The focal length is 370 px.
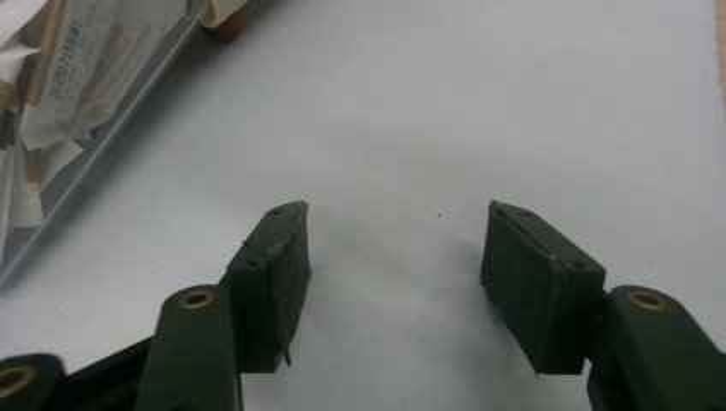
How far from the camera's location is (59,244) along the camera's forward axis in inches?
4.37

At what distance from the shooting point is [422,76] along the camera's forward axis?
150 mm

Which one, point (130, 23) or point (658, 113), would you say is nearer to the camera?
point (130, 23)

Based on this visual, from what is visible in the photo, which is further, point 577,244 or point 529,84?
point 529,84

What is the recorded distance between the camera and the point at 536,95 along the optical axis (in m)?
0.14

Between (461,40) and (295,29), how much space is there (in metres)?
0.07

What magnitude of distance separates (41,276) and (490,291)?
12.7cm

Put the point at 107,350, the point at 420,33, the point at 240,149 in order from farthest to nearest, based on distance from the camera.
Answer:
the point at 420,33
the point at 240,149
the point at 107,350

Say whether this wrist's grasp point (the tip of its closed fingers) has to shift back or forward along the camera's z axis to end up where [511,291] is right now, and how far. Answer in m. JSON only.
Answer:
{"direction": "back", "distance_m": 0.034}

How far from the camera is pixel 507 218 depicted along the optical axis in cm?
8.2

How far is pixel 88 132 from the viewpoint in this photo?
0.359 feet

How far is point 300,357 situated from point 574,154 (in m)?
0.11

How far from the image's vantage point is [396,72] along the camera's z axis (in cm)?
15.0

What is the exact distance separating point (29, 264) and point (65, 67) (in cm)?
5.8

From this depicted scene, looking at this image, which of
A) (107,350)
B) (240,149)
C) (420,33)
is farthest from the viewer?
(420,33)

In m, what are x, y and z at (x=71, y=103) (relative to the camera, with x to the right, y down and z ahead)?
(-0.079, -0.028, 0.101)

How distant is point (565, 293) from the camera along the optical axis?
64 millimetres

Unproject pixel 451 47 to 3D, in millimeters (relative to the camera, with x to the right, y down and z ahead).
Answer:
(38, -68, 159)

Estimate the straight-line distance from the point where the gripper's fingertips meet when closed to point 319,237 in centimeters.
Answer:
2.2

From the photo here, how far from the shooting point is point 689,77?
152mm

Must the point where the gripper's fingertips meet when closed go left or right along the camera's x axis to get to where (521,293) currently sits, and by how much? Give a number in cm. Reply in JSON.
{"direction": "right", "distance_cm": 2.3}

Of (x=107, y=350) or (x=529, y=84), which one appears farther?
(x=529, y=84)

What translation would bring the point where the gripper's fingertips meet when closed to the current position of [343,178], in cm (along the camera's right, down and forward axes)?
(-1.5, -1.5, 1.1)

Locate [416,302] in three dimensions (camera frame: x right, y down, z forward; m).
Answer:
(0.015, 0.027, 0.103)

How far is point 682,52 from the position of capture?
16.0 centimetres

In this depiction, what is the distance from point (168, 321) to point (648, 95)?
180 mm

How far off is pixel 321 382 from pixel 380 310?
0.02 metres
